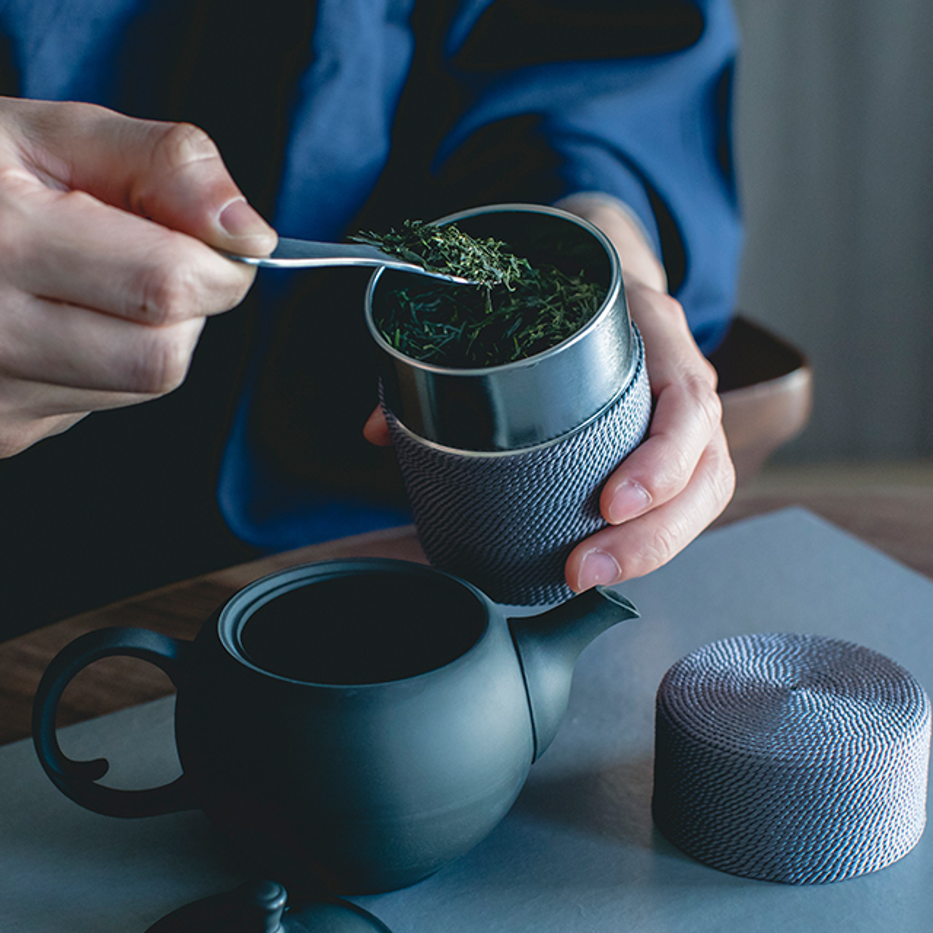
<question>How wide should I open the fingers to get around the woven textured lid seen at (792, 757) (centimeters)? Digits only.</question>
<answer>8.2</answer>
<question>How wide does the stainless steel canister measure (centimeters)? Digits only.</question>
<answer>8.1</answer>
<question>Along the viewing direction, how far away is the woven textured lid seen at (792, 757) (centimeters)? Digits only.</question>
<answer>45.0</answer>
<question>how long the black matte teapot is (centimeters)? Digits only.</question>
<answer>17.3</answer>
